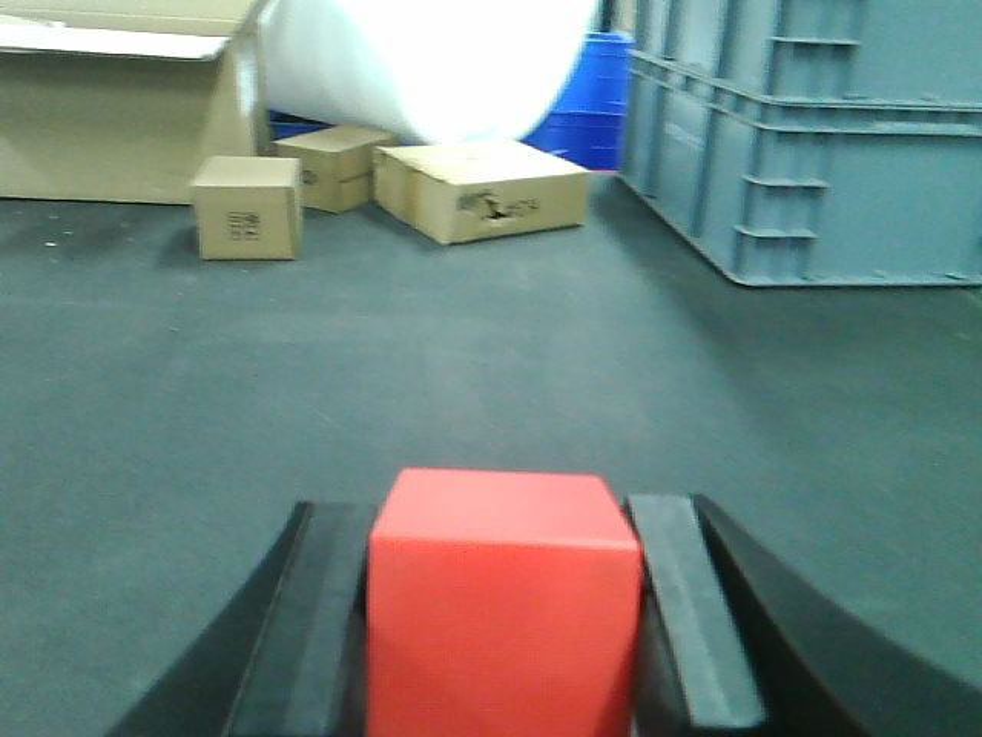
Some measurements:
Which one is deeper in the image, the grey mat or the cardboard boxes?
Answer:
The cardboard boxes.
Give me the depth of the block. (Unit: cm)
Answer:
9.2 centimetres.
Could a parallel gripper set to 27 centimetres close around the cardboard boxes?
Answer:
Yes.
